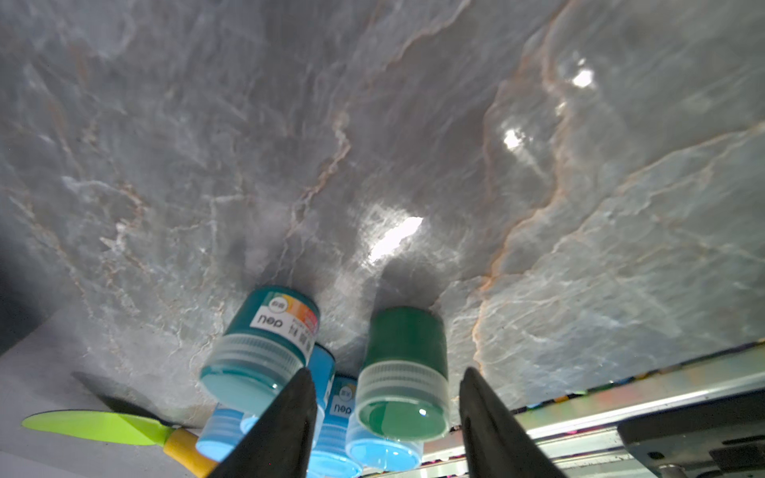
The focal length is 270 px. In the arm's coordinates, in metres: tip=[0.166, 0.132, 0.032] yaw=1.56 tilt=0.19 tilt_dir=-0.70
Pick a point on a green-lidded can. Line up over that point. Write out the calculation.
Green-lidded can: at (402, 400)
Spot straight below the gripper: (384, 386)
Gap right in the image ≈ 0.006 m
Gap up in the image ≈ 0.007 m (measured in the arm's xy plane; from this camera angle, the point appears below the landing spot)
Image right, in the arm's axes = (cos(yaw), sin(yaw)) = (cos(1.56), sin(1.56)) = (0.011, 1.000)
Image up, in the arm's axes = (-sin(yaw), cos(yaw)) = (-1.000, 0.011)
Move = gap right × image right + gap up × image up = 0.006 × (0.011, 1.000) + 0.007 × (-1.000, 0.011) = (-0.007, 0.006) m
Target = tip + move = (0.166, 0.132) + (-0.007, 0.006) = (0.159, 0.138) m
Distance to move = √((-0.007)² + 0.006²) = 0.009 m
Lined up before the move (within 0.02 m)? 0.009 < 0.02, so yes
